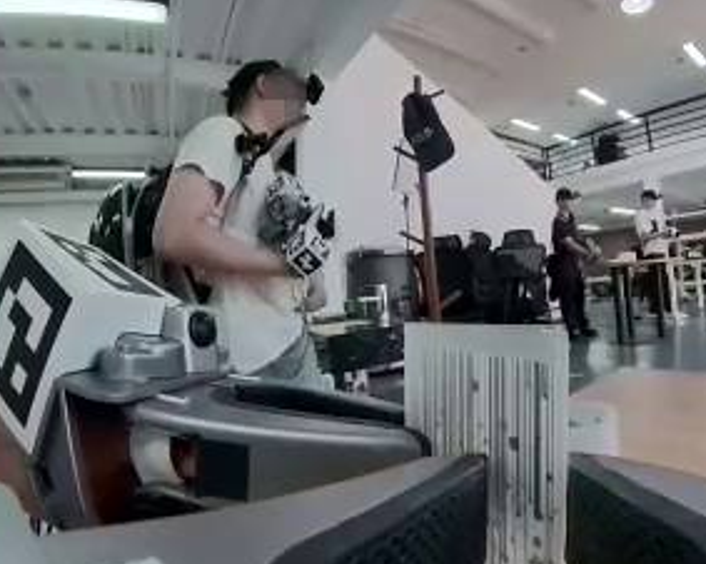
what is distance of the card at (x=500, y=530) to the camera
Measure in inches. Approx. 4.0 inches.
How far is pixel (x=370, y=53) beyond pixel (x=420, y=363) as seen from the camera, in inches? Approx. 123.2 inches.
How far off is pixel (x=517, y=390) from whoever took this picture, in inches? Approx. 3.9 inches.
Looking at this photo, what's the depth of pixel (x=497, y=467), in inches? Approx. 4.0 inches.
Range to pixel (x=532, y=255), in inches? Approx. 122.7 inches.
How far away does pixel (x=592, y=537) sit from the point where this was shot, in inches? Approx. 2.9 inches.
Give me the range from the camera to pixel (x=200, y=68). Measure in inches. Approx. 116.0 inches.
